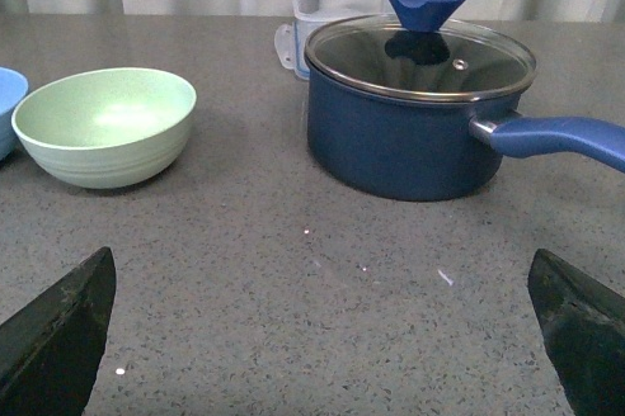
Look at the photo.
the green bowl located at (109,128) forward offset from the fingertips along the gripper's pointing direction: 30.2 centimetres
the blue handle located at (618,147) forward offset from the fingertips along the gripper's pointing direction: 14.2 centimetres
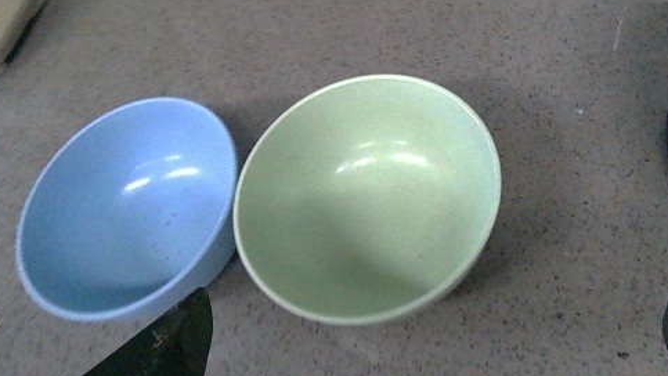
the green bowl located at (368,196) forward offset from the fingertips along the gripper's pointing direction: 19.6 centimetres
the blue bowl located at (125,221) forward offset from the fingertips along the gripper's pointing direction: 20.3 centimetres
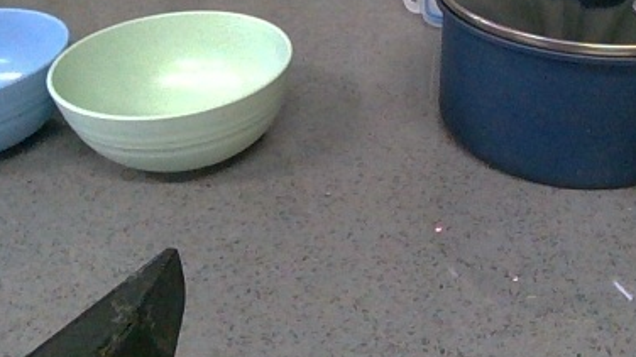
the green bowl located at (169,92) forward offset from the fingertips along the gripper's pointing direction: 30.0 centimetres
